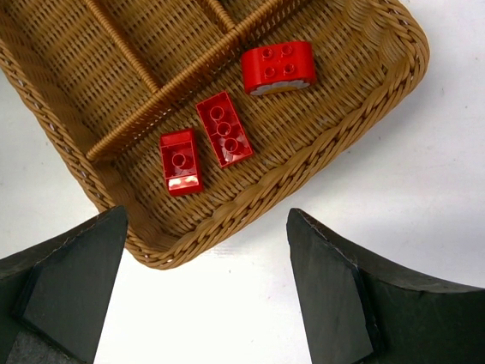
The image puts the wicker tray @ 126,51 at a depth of 29.3 centimeters.
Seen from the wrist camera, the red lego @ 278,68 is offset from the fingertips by 5.4 centimeters to the right.
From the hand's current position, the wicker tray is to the left.
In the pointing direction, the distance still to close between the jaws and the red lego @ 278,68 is 16.7 centimeters.
